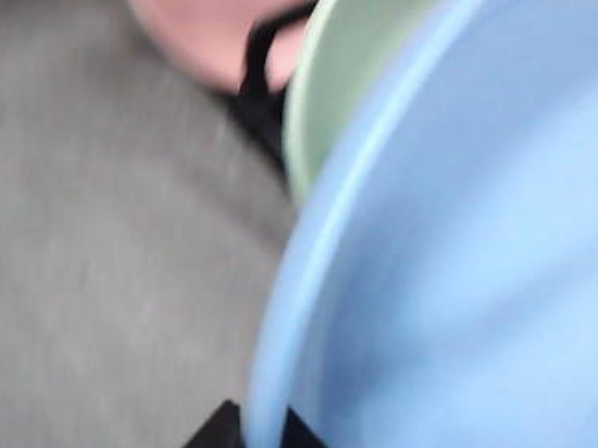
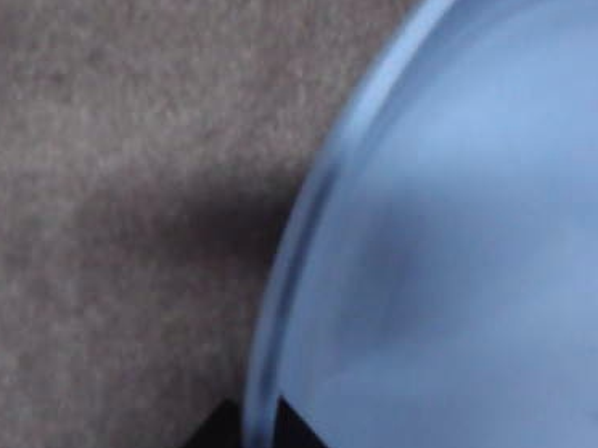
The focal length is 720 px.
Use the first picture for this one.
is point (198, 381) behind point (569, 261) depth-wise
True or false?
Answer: True.
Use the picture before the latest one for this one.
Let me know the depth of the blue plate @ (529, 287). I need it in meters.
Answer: Its depth is about 0.186 meters.
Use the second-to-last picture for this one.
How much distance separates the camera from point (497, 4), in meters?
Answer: 0.142 meters from the camera.
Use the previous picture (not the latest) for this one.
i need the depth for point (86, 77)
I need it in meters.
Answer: 0.438 meters.
